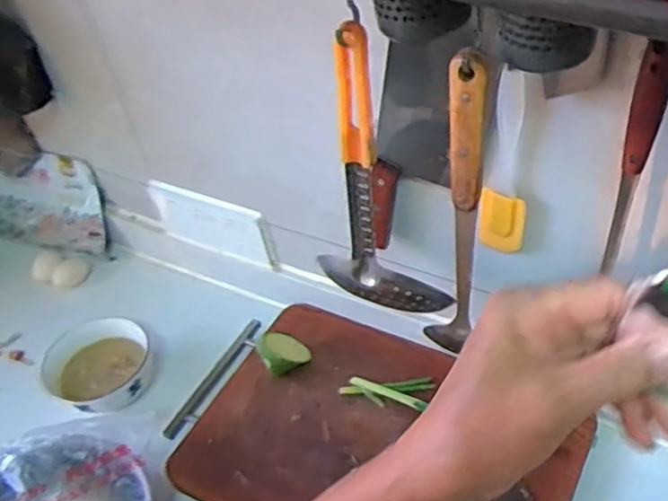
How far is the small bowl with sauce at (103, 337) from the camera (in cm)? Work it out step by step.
Endpoints: (40, 366), (154, 366)
True size ≈ 14.6 cm
Apparent size = 154 - 40 = 114 px
Focal length ≈ 670 px
Distance from the camera = focal length · true size / apparent size = 670 · 14.6 / 114 = 85.8 cm
